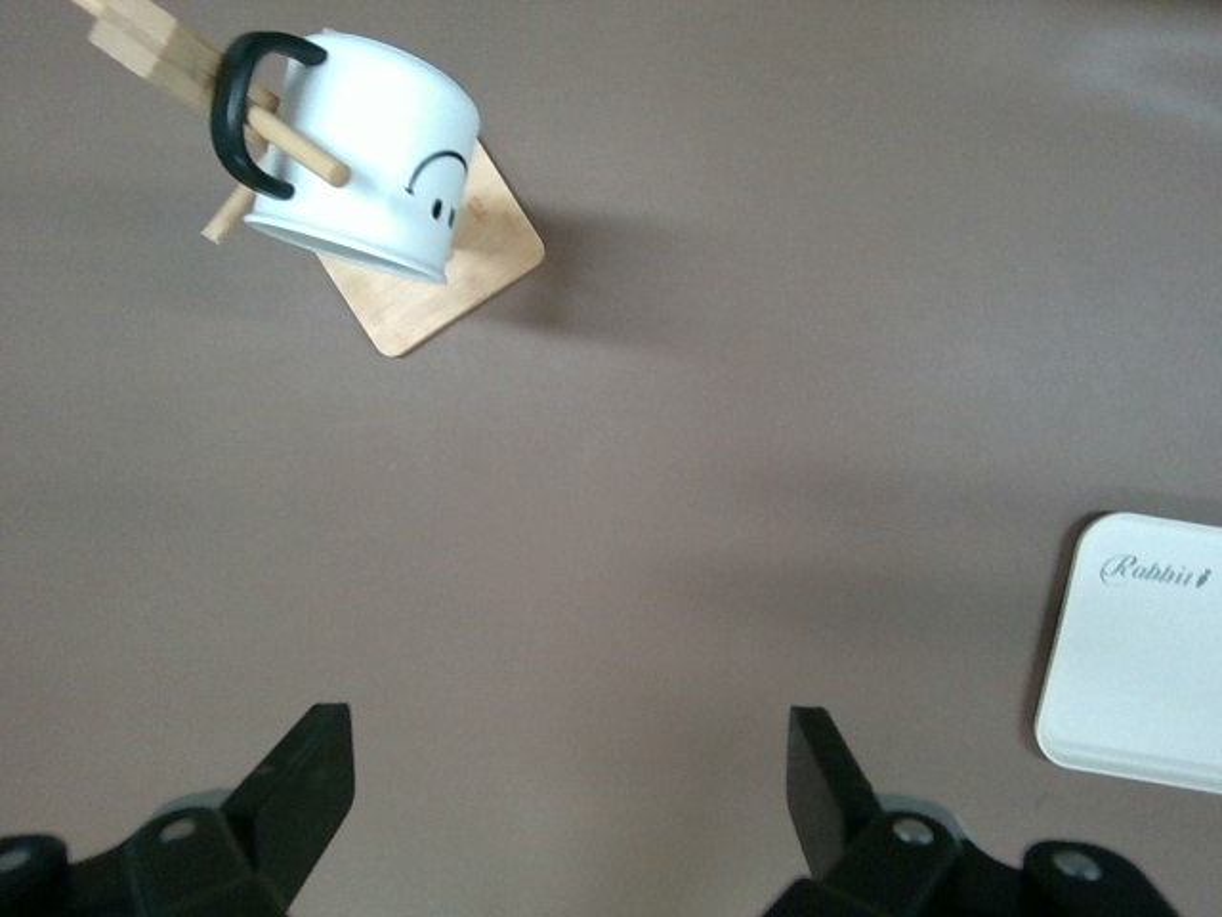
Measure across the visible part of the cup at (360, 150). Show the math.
True size ≈ 10.5 cm
Edges: (213, 117), (466, 175)
Apparent size = √((466 - 213)² + (175 - 117)²) = 260 px
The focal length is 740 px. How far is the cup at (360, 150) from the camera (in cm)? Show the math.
Depth = focal length × true size / apparent size = 740 × 10.5 / 260 = 29.9 cm
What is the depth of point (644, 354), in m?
0.61
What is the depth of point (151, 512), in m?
0.64
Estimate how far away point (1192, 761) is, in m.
0.62
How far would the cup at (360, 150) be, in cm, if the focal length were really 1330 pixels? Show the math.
Depth = focal length × true size / apparent size = 1330 × 10.5 / 260 = 53.7 cm
